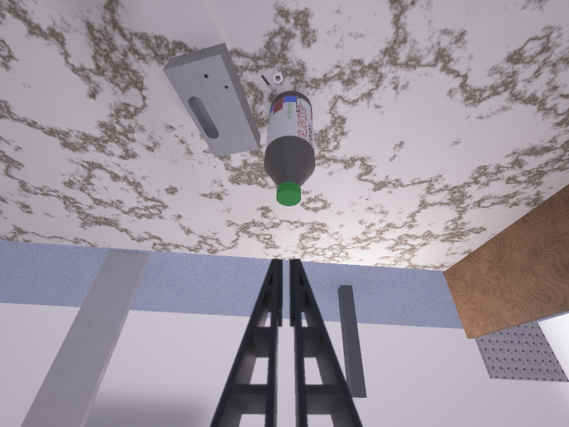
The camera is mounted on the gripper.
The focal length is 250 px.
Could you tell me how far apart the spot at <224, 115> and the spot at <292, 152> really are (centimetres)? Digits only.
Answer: 15
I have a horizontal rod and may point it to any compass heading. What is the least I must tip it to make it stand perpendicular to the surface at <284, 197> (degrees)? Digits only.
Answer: 90
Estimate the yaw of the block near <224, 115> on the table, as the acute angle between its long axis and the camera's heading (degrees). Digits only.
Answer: 15
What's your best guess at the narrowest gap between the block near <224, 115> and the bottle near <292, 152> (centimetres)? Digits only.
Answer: 3
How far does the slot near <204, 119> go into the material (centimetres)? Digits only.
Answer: 2
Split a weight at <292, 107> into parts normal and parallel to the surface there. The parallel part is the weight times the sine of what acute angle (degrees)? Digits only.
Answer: 90
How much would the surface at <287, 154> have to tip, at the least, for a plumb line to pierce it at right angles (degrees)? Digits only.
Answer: 60
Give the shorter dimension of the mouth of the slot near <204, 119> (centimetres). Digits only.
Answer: 2
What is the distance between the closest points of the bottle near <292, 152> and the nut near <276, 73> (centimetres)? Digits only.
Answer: 2
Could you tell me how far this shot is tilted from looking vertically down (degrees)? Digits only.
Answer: 53
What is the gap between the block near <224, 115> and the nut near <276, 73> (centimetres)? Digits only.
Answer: 5
